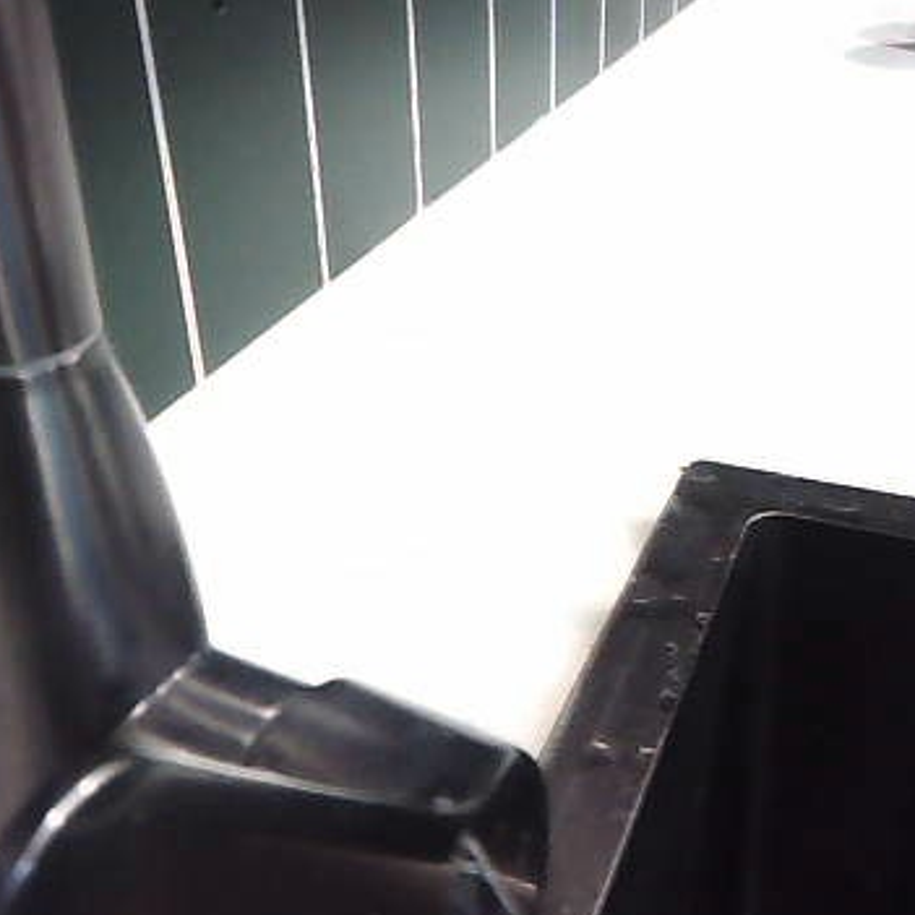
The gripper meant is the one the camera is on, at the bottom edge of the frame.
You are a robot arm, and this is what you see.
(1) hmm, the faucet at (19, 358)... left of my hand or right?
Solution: left
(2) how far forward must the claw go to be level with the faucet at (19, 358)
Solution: 7.8 cm
